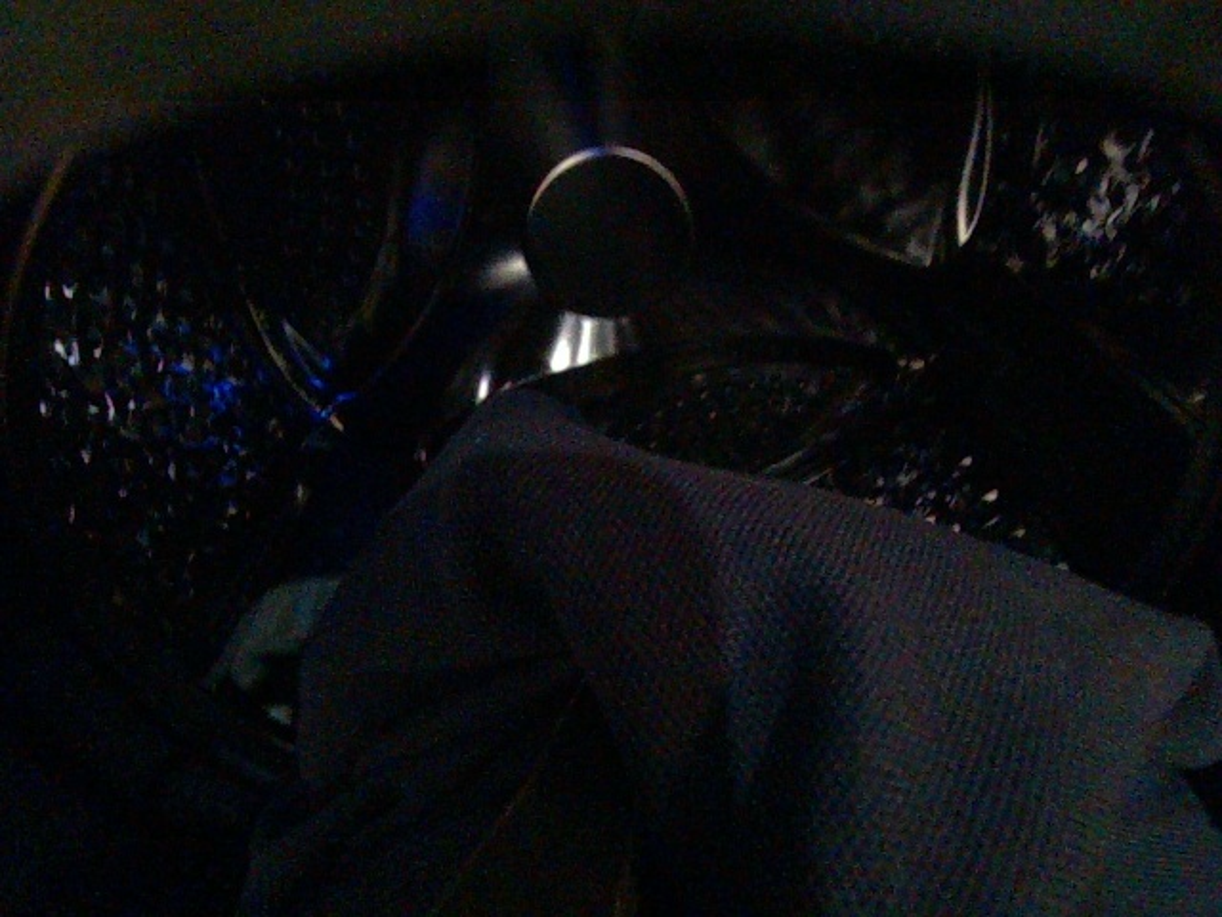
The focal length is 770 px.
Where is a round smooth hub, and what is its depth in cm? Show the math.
Pixel: (606, 230)
Opposite edges: (544, 290), (666, 169)
Size in the image = √((666 - 544)² + (290 - 169)²) = 172 px
Actual size ≈ 10.9 cm
Distance from the camera = focal length · actual size / size in the image = 770 · 10.9 / 172 = 48.8 cm
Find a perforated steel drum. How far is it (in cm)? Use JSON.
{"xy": [153, 365], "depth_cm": 36.9}
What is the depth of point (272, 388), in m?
0.461
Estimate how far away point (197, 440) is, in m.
0.391
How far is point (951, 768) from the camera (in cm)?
6.4
